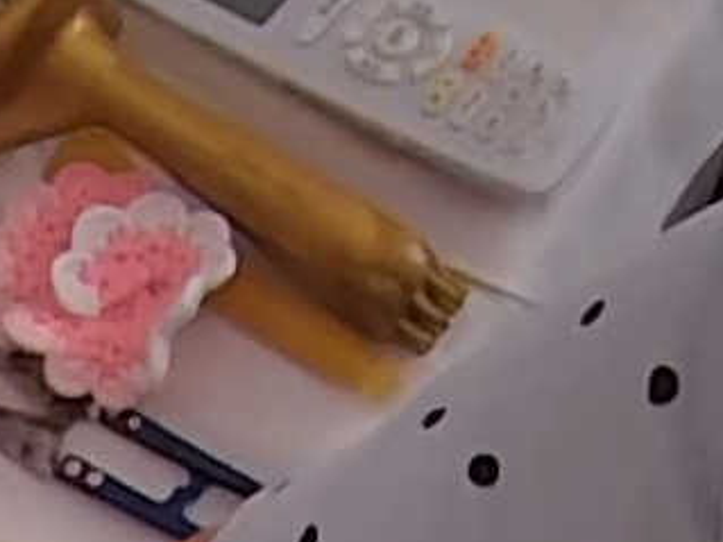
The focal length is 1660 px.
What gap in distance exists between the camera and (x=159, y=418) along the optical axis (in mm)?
443

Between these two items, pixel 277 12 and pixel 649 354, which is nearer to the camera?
pixel 649 354

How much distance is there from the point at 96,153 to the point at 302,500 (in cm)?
20.9

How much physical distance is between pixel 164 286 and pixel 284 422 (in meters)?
0.051

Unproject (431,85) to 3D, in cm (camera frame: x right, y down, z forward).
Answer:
(2.0, -5.3, 47.7)

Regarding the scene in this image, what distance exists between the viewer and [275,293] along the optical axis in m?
0.451

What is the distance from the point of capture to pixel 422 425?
27.8 centimetres

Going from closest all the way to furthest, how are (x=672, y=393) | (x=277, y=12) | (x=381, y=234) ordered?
(x=672, y=393) → (x=381, y=234) → (x=277, y=12)

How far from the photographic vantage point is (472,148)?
1.537 ft

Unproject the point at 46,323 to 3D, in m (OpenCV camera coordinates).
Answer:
(-0.084, 0.014, 0.440)

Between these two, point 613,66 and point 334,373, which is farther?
point 613,66

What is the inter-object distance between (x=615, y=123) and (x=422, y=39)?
61 millimetres

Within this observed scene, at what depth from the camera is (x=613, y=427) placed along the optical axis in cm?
24.0

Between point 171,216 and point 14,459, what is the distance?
0.260 feet

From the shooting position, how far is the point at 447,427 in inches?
10.75

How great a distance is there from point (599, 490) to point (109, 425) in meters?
0.233

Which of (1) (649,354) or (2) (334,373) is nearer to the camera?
(1) (649,354)

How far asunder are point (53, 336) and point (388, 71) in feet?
0.409

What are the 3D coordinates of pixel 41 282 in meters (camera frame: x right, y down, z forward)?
(-0.091, 0.003, 0.468)

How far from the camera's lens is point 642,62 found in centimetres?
50.4

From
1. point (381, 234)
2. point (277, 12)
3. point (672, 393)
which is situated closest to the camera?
point (672, 393)

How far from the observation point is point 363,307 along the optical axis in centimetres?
44.9

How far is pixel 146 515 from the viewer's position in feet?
1.427
